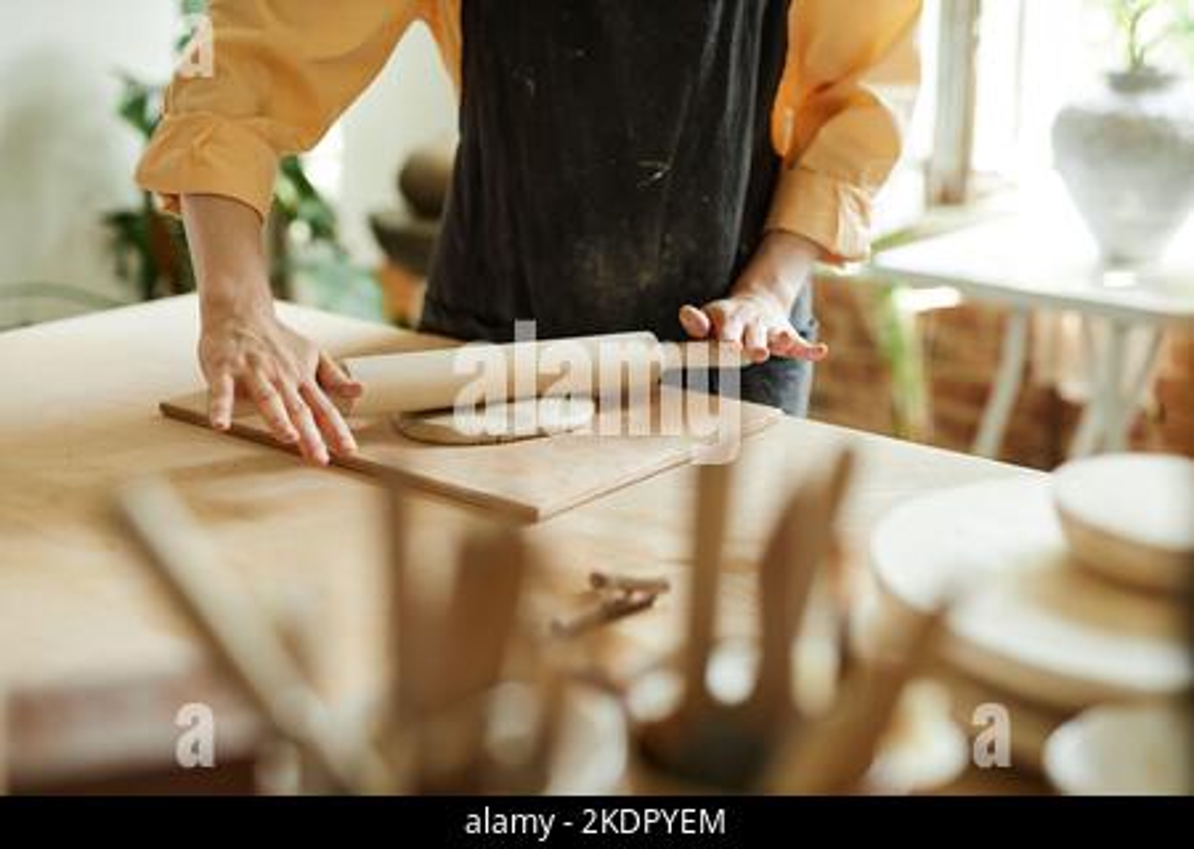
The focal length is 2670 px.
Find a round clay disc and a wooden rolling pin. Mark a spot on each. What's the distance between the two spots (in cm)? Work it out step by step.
Round clay disc: at (497, 423), depth ≈ 220.5 cm
Wooden rolling pin: at (524, 370), depth ≈ 225.4 cm
Offset across the image ≈ 4.9 cm
Depth offset = 225.4 - 220.5 = 4.9 cm
Straight-line distance = √(offset across the image² + depth offset²) = √(4.9² + 4.9²) = 6.9 cm
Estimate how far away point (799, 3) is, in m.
2.527
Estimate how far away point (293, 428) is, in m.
2.160
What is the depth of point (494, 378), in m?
2.240
